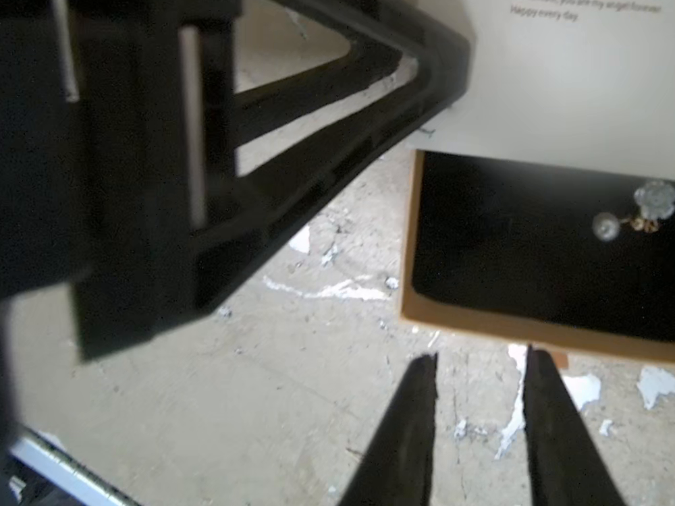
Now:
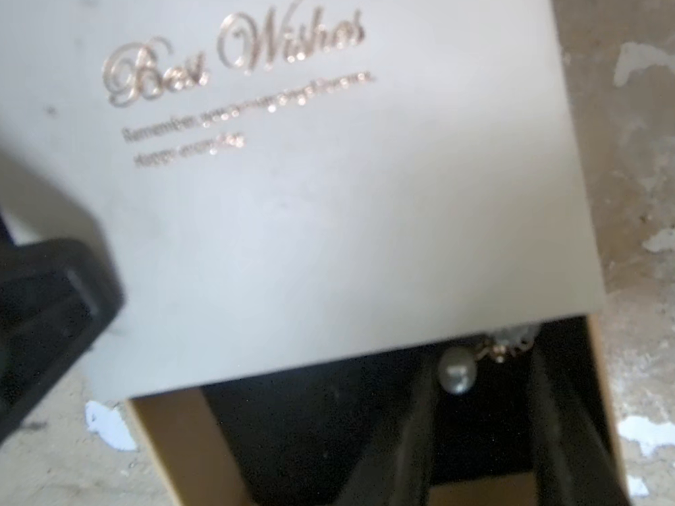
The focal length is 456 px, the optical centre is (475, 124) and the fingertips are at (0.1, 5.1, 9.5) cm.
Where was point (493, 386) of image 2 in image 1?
[624, 247]
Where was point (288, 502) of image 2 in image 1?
[432, 295]
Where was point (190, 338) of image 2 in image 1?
[489, 125]
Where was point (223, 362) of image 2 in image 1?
[500, 145]
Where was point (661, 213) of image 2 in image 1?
out of view
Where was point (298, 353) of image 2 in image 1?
[546, 153]
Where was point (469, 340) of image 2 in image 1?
[625, 203]
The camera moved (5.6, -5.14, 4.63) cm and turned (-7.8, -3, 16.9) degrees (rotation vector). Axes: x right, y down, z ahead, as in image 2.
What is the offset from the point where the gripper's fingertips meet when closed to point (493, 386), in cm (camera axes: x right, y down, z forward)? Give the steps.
Same point in image 1: (624, 247)
Lens distortion: small
With the camera's turn undone = (624, 247) rotated by (7.8, 3, -16.9) degrees = (668, 133)
Shift in y = 133 - 386 = -253 px
Pixels from centre = 133 - 124 = 9 px
Depth = (focal length * move down - pixels from centre * move ahead) / shift = (456 * (-5.14) - 9 * 4.63) / (-253) = (-2343.84 - 41.67) / (-253) = -2385.51 / (-253) = 9.4 cm
Right of the camera: about 0.4 cm
Down from the camera: about 5.1 cm
From the fingertips = (right, down, depth) - fingertips = (0.4, 5.1, 9.4) - (0.1, 5.1, 9.5) = (0.3, 0.0, -0.1) cm
Is that point where the fingertips would close? yes
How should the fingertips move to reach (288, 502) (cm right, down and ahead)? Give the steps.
Same point in image 1: (432, 295)
Lens distortion: small
With the camera's turn undone = (432, 295) rotated by (7.8, 3, -16.9) degrees = (497, 229)
Shift in y = 229 - 502 = -273 px
Pixels from centre = 229 - 124 = 105 px
Depth = (focal length * move down - pixels from centre * move ahead) / shift = (456 * (-5.14) - 105 * 4.63) / (-273) = (-2343.84 - 486.15) / (-273) = -2829.99 / (-273) = 10.4 cm
Right of the camera: about -4.3 cm
Down from the camera: about 8.1 cm
From the fingertips = (right, down, depth) - fingertips = (-4.3, 8.1, 10.4) - (0.1, 5.1, 9.5) = (-4.4, 3.0, 0.9) cm
Is that point where the fingertips would close? no
